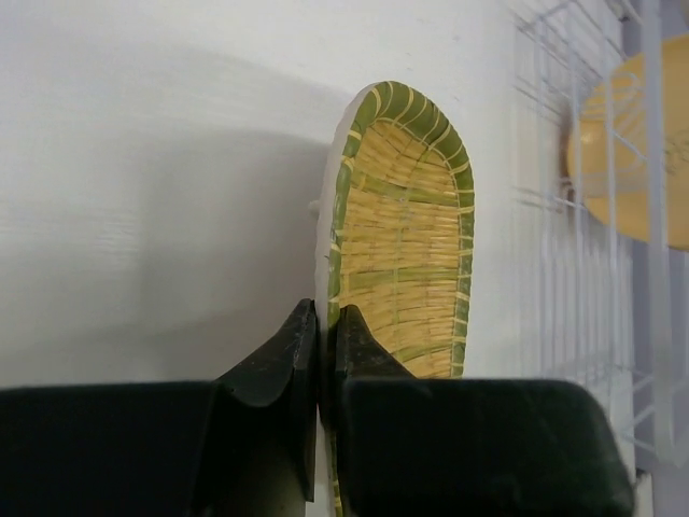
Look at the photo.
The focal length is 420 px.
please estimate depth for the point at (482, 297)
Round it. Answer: Estimated at 35 cm.
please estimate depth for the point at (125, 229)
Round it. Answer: Estimated at 17 cm.
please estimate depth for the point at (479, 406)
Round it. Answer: Estimated at 3 cm.
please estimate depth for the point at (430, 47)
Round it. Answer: Estimated at 31 cm.
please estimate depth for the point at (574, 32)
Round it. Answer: Estimated at 51 cm.
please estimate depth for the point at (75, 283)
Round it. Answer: Estimated at 15 cm.
